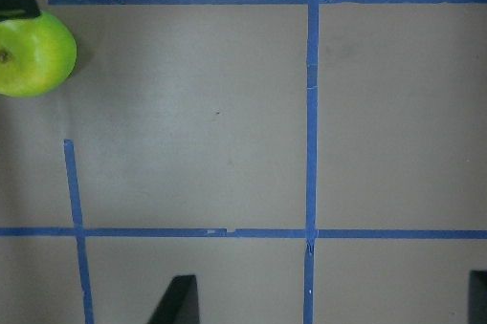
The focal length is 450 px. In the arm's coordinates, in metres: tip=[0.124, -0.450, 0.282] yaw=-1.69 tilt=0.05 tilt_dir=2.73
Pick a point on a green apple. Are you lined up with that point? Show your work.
Green apple: pixel (33, 51)
Spot straight below the gripper: (314, 134)
Offset right in the image ≈ -0.233 m
Offset up in the image ≈ 0.087 m
Image right, in the arm's axes = (cos(yaw), sin(yaw)) = (cos(-1.69), sin(-1.69)) = (-0.119, -0.993)
Image up, in the arm's axes = (-sin(yaw), cos(yaw)) = (0.993, -0.119)
Move = offset right * image right + offset up * image up = -0.233 * (-0.119, -0.993) + 0.087 * (0.993, -0.119) = (0.114, 0.221) m
Target = tip + move = (0.124, -0.450) + (0.114, 0.221) = (0.238, -0.229) m
Distance to move = sqrt(0.114^2 + 0.221^2) = 0.249 m
Lined up (within 0.02 m)? 0.249 >= 0.02, so no
